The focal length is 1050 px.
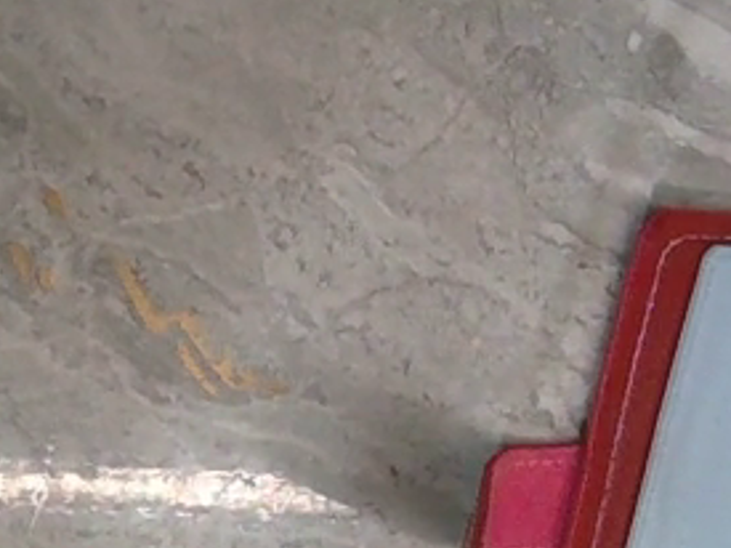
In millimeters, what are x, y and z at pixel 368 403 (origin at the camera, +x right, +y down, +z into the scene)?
(0, 20, 164)

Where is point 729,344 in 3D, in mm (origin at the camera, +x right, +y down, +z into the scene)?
(58, 11, 179)

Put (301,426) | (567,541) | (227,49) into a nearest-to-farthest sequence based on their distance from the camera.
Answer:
(227,49) < (301,426) < (567,541)

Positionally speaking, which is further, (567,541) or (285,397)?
(567,541)

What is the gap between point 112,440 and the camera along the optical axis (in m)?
0.149

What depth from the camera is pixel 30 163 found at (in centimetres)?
13.3

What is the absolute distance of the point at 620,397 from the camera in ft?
0.589

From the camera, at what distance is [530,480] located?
17.9 centimetres

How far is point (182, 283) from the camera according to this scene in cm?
14.6

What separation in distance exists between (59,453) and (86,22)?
6.1 centimetres

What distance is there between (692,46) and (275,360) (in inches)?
3.11

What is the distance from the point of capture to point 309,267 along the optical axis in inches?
6.02

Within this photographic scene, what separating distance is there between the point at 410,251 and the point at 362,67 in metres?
0.029

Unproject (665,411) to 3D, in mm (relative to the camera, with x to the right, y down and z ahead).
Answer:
(48, 22, 179)

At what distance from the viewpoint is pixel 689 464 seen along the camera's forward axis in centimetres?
18.3

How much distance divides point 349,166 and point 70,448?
5.7cm

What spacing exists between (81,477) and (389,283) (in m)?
0.054

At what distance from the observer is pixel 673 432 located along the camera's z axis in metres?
0.180

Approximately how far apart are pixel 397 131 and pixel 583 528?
0.255 feet

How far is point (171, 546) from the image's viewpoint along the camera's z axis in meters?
0.158

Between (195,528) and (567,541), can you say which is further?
(567,541)

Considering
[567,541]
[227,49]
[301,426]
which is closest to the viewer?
[227,49]

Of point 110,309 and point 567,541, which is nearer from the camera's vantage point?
point 110,309
